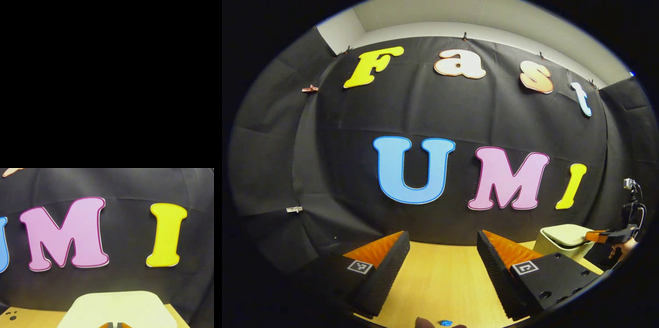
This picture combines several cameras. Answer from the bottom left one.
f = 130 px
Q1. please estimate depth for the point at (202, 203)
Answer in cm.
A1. I'd estimate 40.8 cm.

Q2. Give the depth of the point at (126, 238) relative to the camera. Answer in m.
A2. 0.442 m.

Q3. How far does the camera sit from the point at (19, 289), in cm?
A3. 50.3 cm, roughly.

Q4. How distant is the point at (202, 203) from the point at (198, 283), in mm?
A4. 452 mm or so.

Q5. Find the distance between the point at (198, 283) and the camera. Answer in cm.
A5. Its depth is about 48.3 cm.

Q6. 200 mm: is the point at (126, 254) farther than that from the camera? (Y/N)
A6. Y

